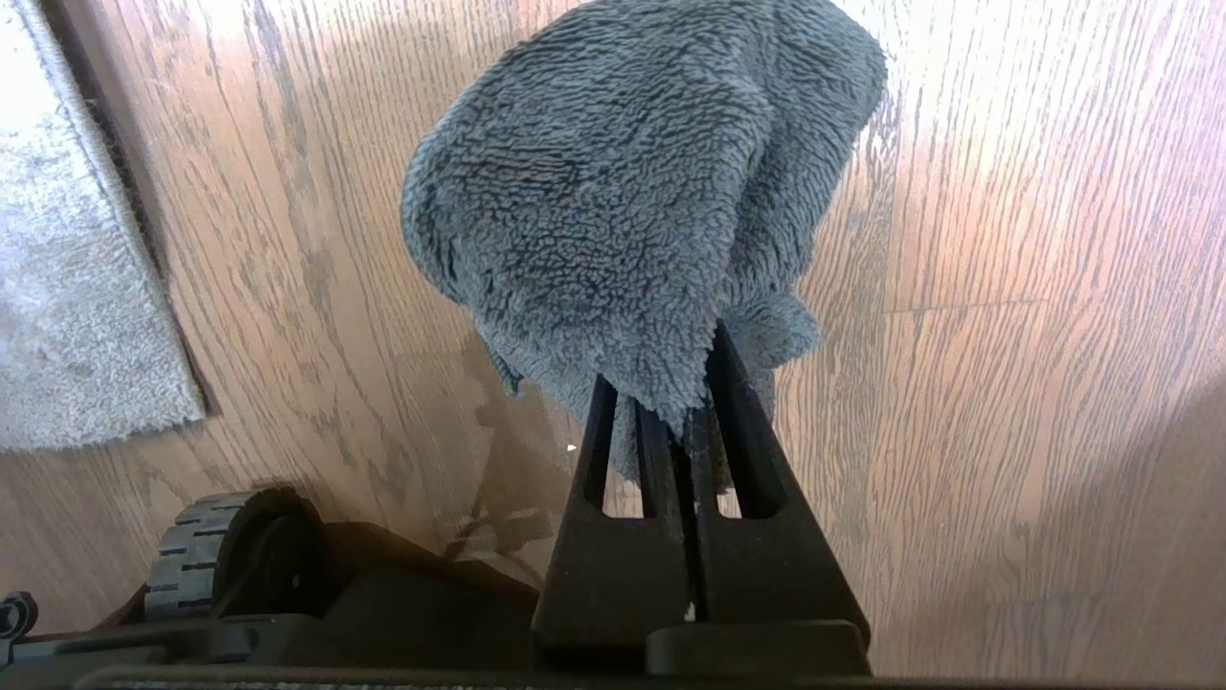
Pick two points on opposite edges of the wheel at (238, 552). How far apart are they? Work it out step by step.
Actual size ≈ 12.4 cm
Edges: (157, 558), (317, 547)
Apparent size = √((317 − 157)² + (558 − 547)²) = 160 px
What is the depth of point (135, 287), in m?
0.449
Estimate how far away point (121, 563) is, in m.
0.569
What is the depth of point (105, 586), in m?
0.580
